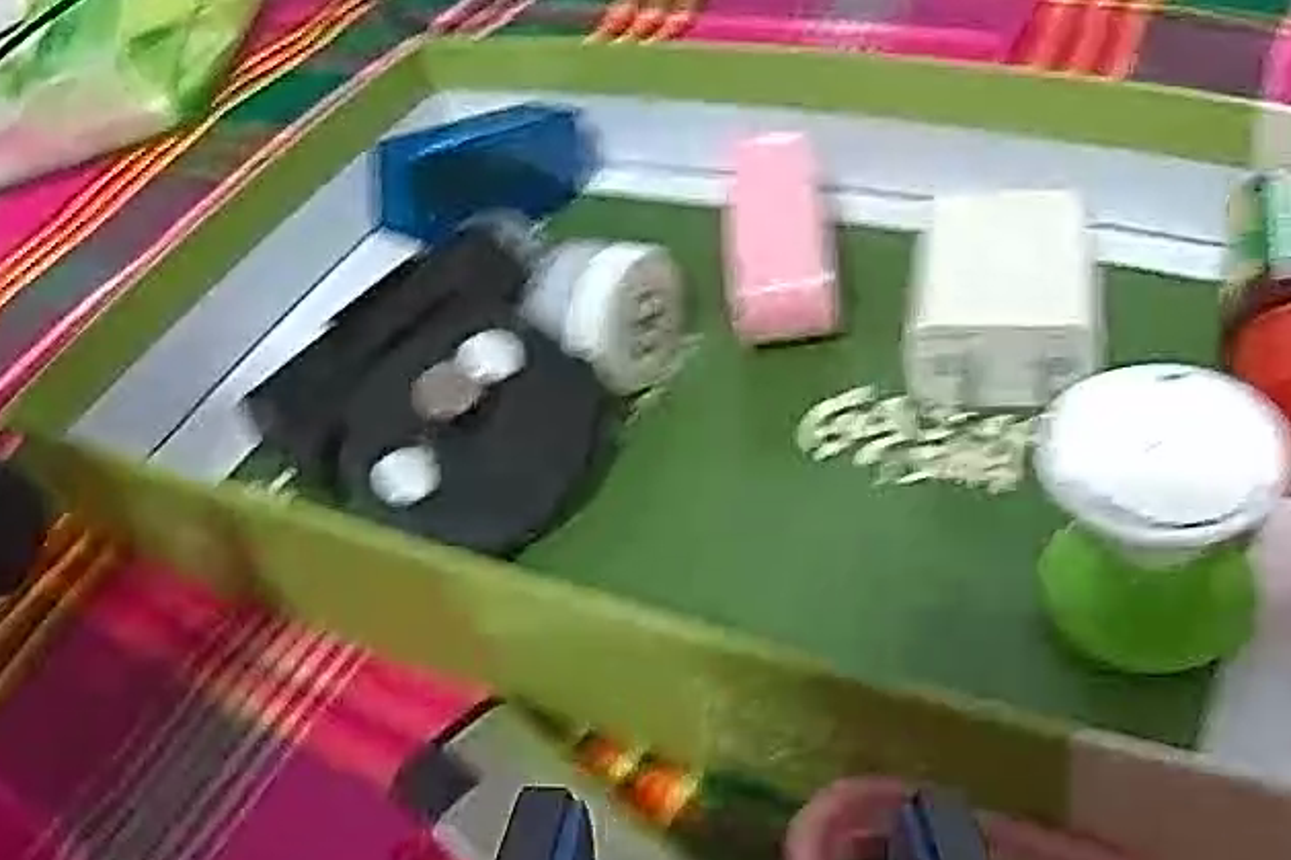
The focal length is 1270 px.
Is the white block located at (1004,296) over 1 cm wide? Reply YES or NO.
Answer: YES
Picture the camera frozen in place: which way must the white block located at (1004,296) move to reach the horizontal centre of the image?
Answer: Left
